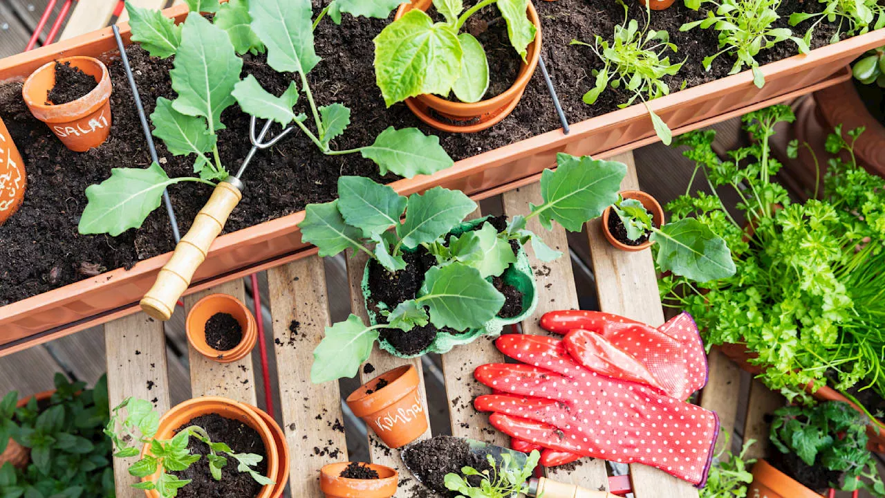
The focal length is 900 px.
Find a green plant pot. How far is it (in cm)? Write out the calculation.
Position in the image: (489, 328)
Edge pixels: (379, 340), (533, 280)
Span in the image = √((533 − 379)² + (340 − 280)²) = 165 px
Physical span ≈ 15.7 cm
Distance from the camera = focal length × physical span ÷ span in the image = 900 × 15.7 ÷ 165 = 85.6 cm
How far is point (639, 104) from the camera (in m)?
0.82
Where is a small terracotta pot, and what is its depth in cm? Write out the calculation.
Position in the image: (76, 113)
Edge pixels: (38, 69), (106, 139)
Span in the image = √((106 − 38)² + (139 − 69)²) = 98 px
Physical span ≈ 8.6 cm
Distance from the camera = focal length × physical span ÷ span in the image = 900 × 8.6 ÷ 98 = 79.0 cm
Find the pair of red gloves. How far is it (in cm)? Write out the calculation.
Position in the image: (604, 393)
Edge pixels: (473, 374), (714, 413)
Span in the image = √((714 − 473)² + (413 − 374)²) = 244 px
Physical span ≈ 23.9 cm
Distance from the camera = focal length × physical span ÷ span in the image = 900 × 23.9 ÷ 244 = 88.2 cm
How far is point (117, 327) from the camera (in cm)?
88.5
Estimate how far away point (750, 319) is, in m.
0.90
